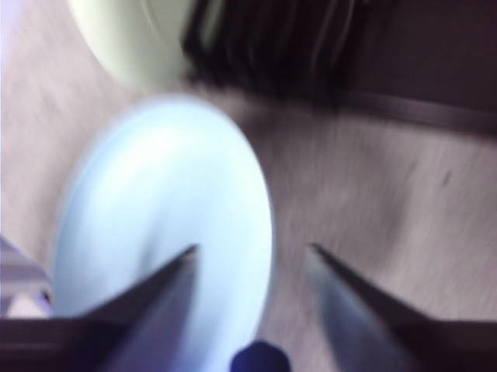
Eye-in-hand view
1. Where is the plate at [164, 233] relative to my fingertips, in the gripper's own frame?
left 7 centimeters, down 6 centimeters, forward 12 centimeters
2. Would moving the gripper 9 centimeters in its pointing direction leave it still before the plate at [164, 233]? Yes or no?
yes
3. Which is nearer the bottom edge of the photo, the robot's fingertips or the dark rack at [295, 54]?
the robot's fingertips
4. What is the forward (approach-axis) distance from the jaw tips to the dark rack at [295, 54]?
around 24 centimeters
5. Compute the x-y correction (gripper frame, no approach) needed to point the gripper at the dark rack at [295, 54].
right 4 centimeters, up 7 centimeters
